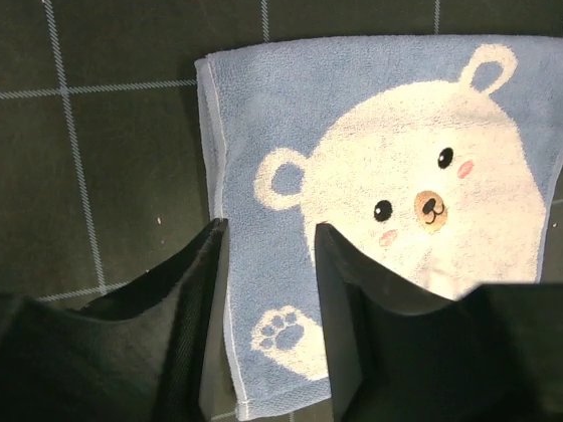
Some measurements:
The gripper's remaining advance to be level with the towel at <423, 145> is 9.5 centimeters.
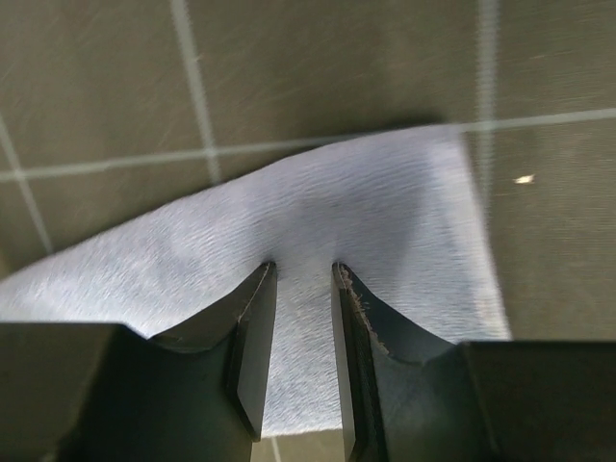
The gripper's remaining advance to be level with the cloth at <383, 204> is 1.4 centimeters.
